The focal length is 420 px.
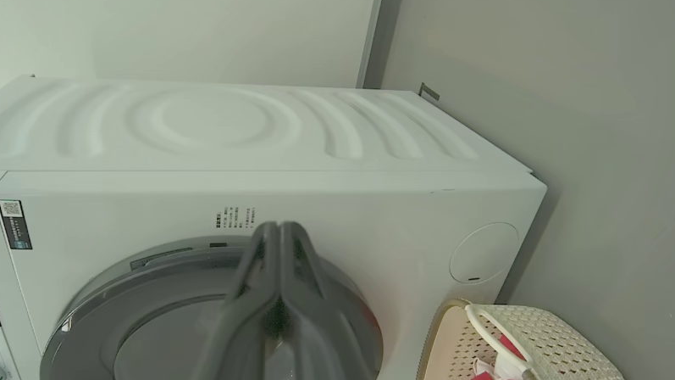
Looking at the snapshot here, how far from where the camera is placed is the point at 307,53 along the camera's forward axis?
76.9 cm

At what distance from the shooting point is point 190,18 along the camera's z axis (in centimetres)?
68.0

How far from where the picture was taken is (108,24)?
0.646 m

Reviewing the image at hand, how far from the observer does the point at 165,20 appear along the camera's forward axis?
67.1cm

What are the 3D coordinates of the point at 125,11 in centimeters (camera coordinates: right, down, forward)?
(-34.1, -29.1, 64.7)

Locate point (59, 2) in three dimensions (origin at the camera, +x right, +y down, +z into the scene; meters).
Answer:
(-0.432, -0.296, 0.605)

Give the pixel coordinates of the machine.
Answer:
(231, 130)

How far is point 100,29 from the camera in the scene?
25.39 inches

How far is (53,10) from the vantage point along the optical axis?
0.608m

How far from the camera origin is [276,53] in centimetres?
75.3

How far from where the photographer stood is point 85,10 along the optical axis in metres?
0.625
